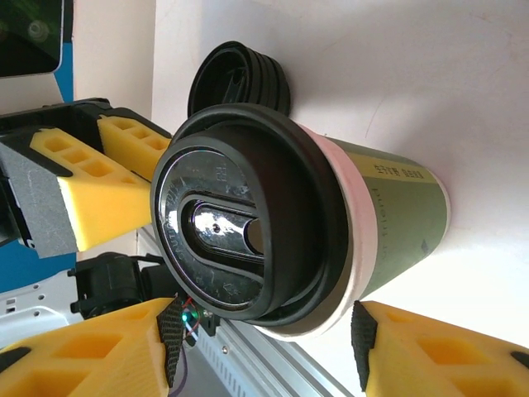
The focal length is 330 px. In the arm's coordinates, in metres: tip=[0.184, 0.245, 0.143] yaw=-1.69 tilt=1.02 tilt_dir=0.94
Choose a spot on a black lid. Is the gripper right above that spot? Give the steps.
Black lid: pixel (240, 223)
Where the gripper would land: (309, 303)
Error right in the image ≈ -0.013 m
Error up in the image ≈ 0.026 m
Image right, in the arm's axes = (cos(yaw), sin(yaw)) = (cos(-1.69), sin(-1.69)) = (-0.119, -0.993)
Image up, in the arm's axes = (-sin(yaw), cos(yaw)) = (0.993, -0.119)
Move = error right × image right + error up × image up = -0.013 × (-0.119, -0.993) + 0.026 × (0.993, -0.119) = (0.027, 0.010) m
Target = tip + move = (0.184, 0.245) + (0.027, 0.010) = (0.211, 0.255) m
Distance to move = √(0.027² + 0.010²) = 0.029 m
Lined up (within 0.02 m)? 0.029 ≥ 0.02, so no
